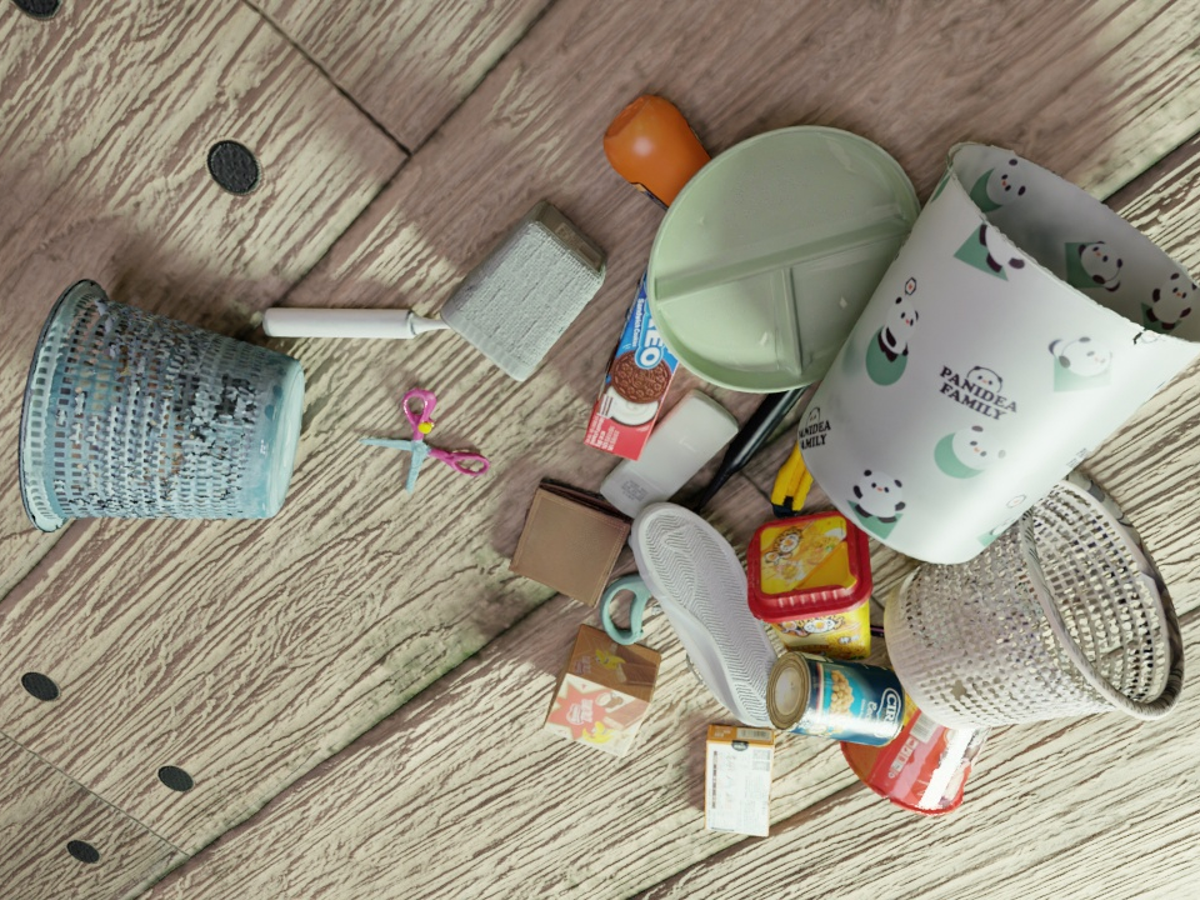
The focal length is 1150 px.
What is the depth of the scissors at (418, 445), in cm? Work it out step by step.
Edge pixels: (407, 391), (484, 474)
True size across the line of sight ≈ 11.0 cm
Apparent size = √((484 - 407)² + (474 - 391)²) = 113 px
Distance from the camera = focal length · true size / apparent size = 1150 · 11.0 / 113 = 111.9 cm
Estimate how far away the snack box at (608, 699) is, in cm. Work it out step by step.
Edge pixels: (640, 645), (600, 750)
True size across the line of sight ≈ 12.0 cm
Apparent size = √((640 - 600)² + (750 - 645)²) = 112 px
Distance from the camera = focal length · true size / apparent size = 1150 · 12.0 / 112 = 123.2 cm
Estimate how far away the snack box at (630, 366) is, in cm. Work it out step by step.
Edge pixels: (646, 278), (585, 444)
True size across the line of sight ≈ 15.4 cm
Apparent size = √((646 - 585)² + (444 - 278)²) = 177 px
Distance from the camera = focal length · true size / apparent size = 1150 · 15.4 / 177 = 100.1 cm
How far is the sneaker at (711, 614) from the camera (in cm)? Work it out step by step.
Edge pixels: (644, 509), (769, 725)
True size across the line of sight ≈ 24.4 cm
Apparent size = √((769 - 644)² + (725 - 509)²) = 250 px
Distance from the camera = focal length · true size / apparent size = 1150 · 24.4 / 250 = 112.2 cm
